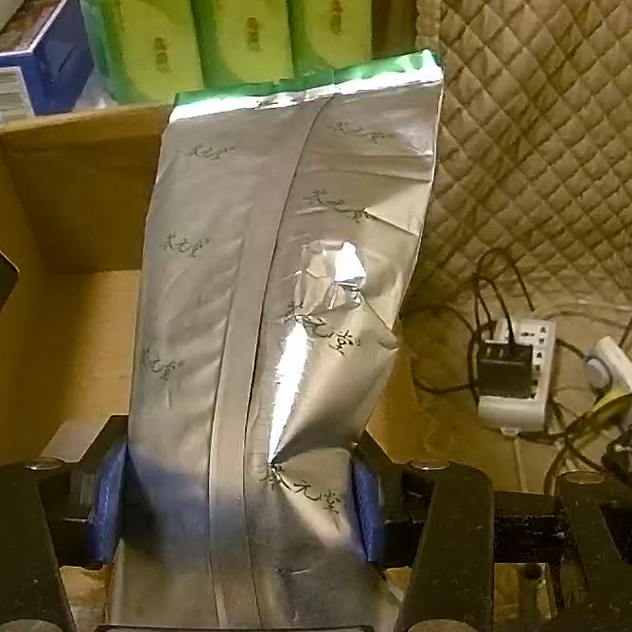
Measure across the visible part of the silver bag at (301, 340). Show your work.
Physical size ≈ 4.8 cm
Edges: (137, 325), (397, 350)
Size in the image = √((397 - 137)² + (350 - 325)²) = 261 px
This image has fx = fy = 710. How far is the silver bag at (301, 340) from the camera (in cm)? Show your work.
Distance = focal length · physical size / size in the image = 710 · 4.8 / 261 = 13.1 cm
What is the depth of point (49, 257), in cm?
45.7
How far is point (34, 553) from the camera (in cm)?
7.1
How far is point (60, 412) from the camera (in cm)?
39.2
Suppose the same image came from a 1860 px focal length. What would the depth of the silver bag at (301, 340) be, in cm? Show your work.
Distance = focal length · physical size / size in the image = 1860 · 4.8 / 261 = 34.2 cm
